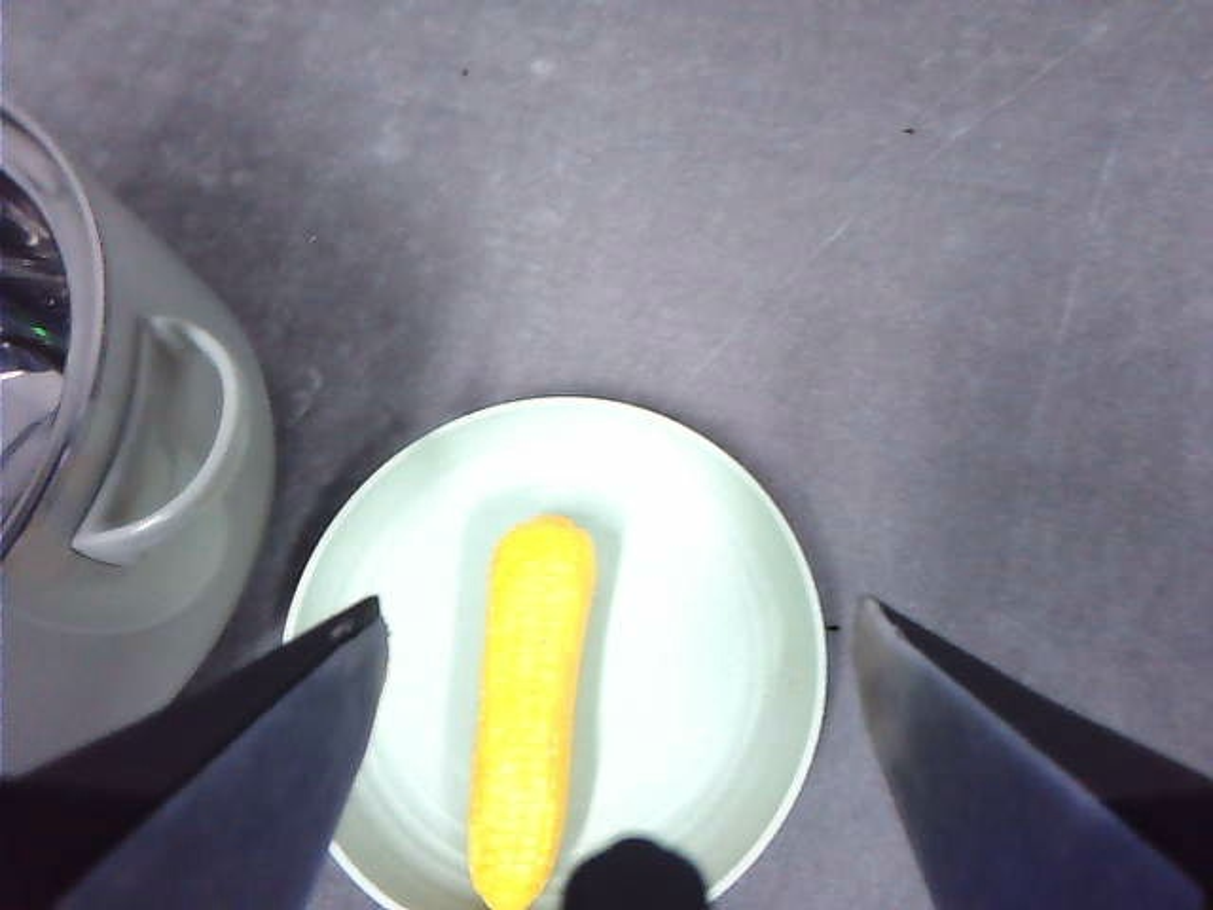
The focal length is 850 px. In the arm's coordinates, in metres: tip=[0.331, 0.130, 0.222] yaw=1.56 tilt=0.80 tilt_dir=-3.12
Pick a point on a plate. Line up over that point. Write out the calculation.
Plate: at (702, 696)
Where the gripper would land: (628, 747)
Error right in the image: about 0.029 m
Error up in the image: about 0.018 m
Image right, in the arm's axes = (cos(yaw), sin(yaw)) = (cos(1.56), sin(1.56)) = (0.011, 1.000)
Image up, in the arm's axes = (-sin(yaw), cos(yaw)) = (-1.000, 0.011)
Move = error right * image right + error up * image up = 0.029 * (0.011, 1.000) + 0.018 * (-1.000, 0.011) = (-0.018, 0.029) m
Goal = tip + move = (0.331, 0.130) + (-0.018, 0.029) = (0.313, 0.159) m
Length of the move = sqrt((-0.018)^2 + 0.029^2) = 0.034 m
Lined up already (within 0.02 m)? 0.034 >= 0.02, so no
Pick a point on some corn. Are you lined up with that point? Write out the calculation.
Corn: at (541, 586)
Where the gripper would land: (628, 747)
Error right in the image: about -0.032 m
Error up in the image: about 0.051 m
Image right, in the arm's axes = (cos(yaw), sin(yaw)) = (cos(1.56), sin(1.56)) = (0.011, 1.000)
Image up, in the arm's axes = (-sin(yaw), cos(yaw)) = (-1.000, 0.011)
Move = error right * image right + error up * image up = -0.032 * (0.011, 1.000) + 0.051 * (-1.000, 0.011) = (-0.051, -0.031) m
Goal = tip + move = (0.331, 0.130) + (-0.051, -0.031) = (0.280, 0.099) m
Length of the move = sqrt((-0.051)^2 + (-0.031)^2) = 0.060 m
Lined up (within 0.02 m)? 0.060 >= 0.02, so no
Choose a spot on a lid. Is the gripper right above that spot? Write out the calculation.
Lid: at (65, 264)
Where the gripper would land: (628, 747)
Error right in the image: about -0.168 m
Error up in the image: about 0.123 m
Image right, in the arm's axes = (cos(yaw), sin(yaw)) = (cos(1.56), sin(1.56)) = (0.011, 1.000)
Image up, in the arm's axes = (-sin(yaw), cos(yaw)) = (-1.000, 0.011)
Move = error right * image right + error up * image up = -0.168 * (0.011, 1.000) + 0.123 * (-1.000, 0.011) = (-0.125, -0.167) m
Goal = tip + move = (0.331, 0.130) + (-0.125, -0.167) = (0.206, -0.037) m
Length of the move = sqrt((-0.125)^2 + (-0.167)^2) = 0.209 m
Lined up (within 0.02 m)? 0.209 >= 0.02, so no
